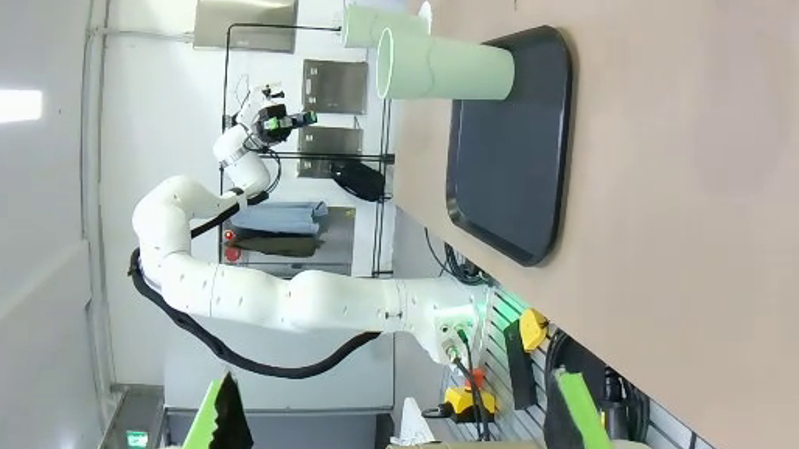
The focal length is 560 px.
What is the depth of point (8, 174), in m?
2.63
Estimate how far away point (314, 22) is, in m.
4.18
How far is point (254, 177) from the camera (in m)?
1.38
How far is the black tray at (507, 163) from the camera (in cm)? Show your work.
Physical span ~ 26.3 cm
Opposite edges: (499, 250), (518, 33)
Span in pixels = sqrt((518 - 499)**2 + (250 - 33)**2) = 218 px
Distance from the camera = focal length * physical span / span in pixels = 560 * 26.3 / 218 = 67.6 cm
